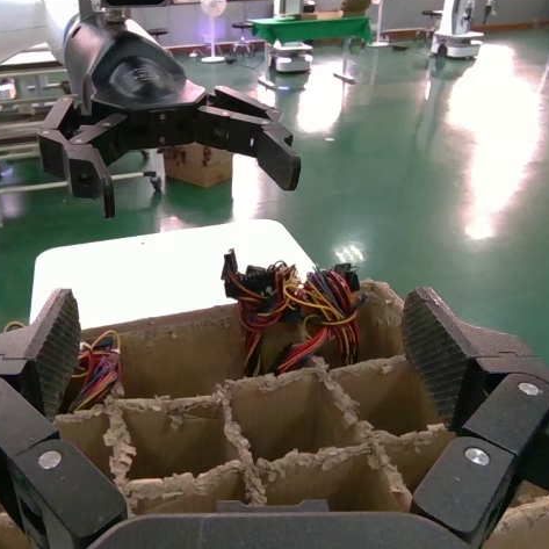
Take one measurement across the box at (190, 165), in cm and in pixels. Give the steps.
Actual size ≈ 46.4 cm
Endpoints: (165, 165), (231, 165)
Size in the image = 231 - 165 = 66 px
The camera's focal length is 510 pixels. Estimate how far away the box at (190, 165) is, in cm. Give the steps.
Distance = focal length * actual size / size in the image = 510 * 46.4 / 66 = 358.5 cm
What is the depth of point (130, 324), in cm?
48.8
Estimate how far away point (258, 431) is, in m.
0.462
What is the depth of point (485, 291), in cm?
219.1
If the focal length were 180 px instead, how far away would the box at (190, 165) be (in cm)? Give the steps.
Distance = focal length * actual size / size in the image = 180 * 46.4 / 66 = 126.5 cm
